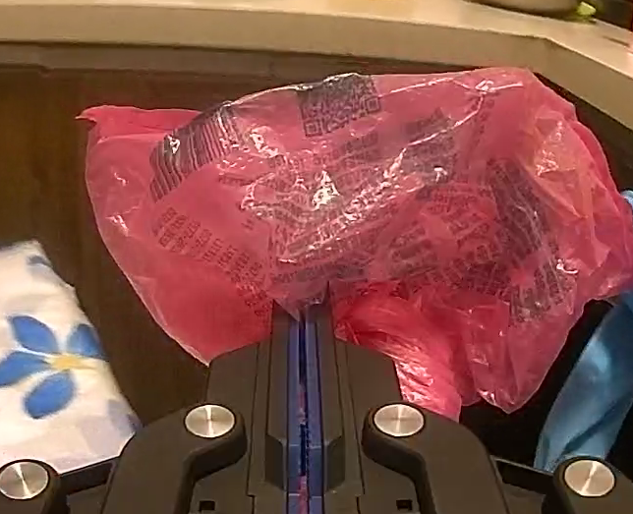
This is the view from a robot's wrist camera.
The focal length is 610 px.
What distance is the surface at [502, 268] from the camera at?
12.9cm, roughly.

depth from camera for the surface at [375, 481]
Roughly 7.9cm.

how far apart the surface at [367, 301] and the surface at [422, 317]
It's about 1.4cm.

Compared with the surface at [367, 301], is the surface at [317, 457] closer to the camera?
Yes

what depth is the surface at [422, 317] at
Roughly 12.9cm from the viewpoint.

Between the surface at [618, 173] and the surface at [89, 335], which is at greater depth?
The surface at [618, 173] sits farther back.

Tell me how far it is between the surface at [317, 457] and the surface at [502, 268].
About 6.5cm.

